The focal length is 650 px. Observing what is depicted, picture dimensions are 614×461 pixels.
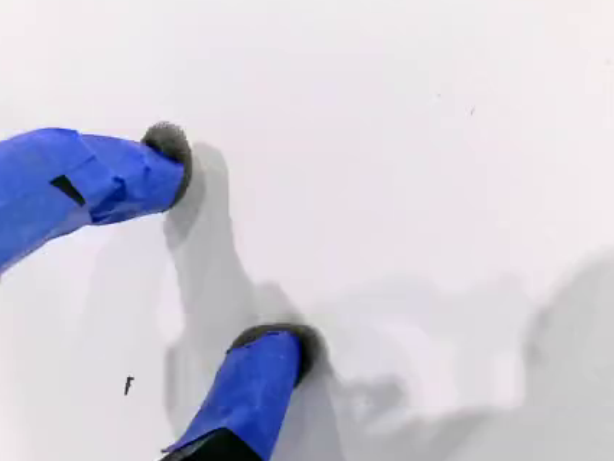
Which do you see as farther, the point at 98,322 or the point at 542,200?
the point at 98,322

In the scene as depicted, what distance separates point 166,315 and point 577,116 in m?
0.113

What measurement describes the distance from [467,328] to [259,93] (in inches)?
2.85

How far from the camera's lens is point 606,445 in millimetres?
124

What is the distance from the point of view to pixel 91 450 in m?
0.192

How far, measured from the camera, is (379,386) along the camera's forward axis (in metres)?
0.147

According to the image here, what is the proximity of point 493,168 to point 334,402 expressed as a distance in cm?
6.6

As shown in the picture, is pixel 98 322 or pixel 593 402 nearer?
pixel 593 402

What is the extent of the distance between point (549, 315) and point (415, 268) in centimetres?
2.9

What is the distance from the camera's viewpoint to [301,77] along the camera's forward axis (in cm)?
15.0

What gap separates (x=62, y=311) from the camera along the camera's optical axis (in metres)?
0.196

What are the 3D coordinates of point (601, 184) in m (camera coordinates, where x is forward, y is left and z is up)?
(0.120, -0.055, 0.009)

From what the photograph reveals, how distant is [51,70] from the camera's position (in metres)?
0.191

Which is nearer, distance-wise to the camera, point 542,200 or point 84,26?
point 542,200

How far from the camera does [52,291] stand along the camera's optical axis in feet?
0.647

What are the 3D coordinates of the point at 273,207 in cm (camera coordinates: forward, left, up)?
(15.6, 0.8, 0.5)

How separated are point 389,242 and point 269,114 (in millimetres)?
42

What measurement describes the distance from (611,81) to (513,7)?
0.023 metres

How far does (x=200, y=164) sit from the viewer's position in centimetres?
16.7

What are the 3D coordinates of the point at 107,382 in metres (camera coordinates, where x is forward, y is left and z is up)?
(0.188, 0.057, -0.043)

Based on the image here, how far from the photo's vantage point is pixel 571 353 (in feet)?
0.412
